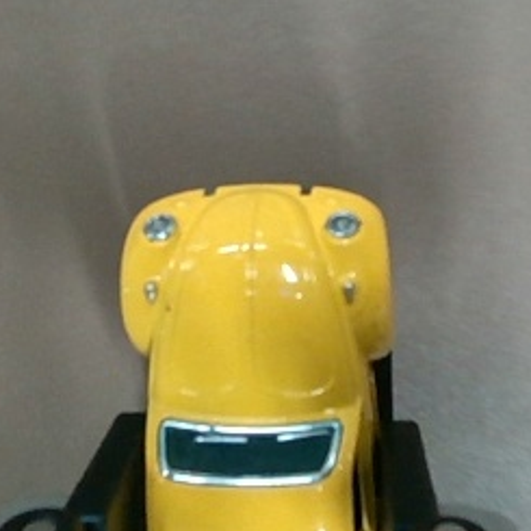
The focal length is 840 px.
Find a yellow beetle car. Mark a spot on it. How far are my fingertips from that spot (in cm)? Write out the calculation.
Where the fingertips would meet: pixel (266, 495), depth ~ 16.4 cm
Yellow beetle car: pixel (256, 304), depth ~ 13.6 cm
Forward = object depth - fingertip depth = 13.6 - 16.4 = -2.8 cm
Right of the fingertips ~ 0.0 cm
Down from the fingertips ~ -4.2 cm
Total distance = sqrt(forward**2 + right**2 + down**2) = sqrt((-2.8)**2 + 0.0**2 + (-4.2)**2) = 5.0 cm
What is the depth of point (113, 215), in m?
0.18
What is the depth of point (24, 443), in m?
0.19
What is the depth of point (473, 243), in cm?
17.8
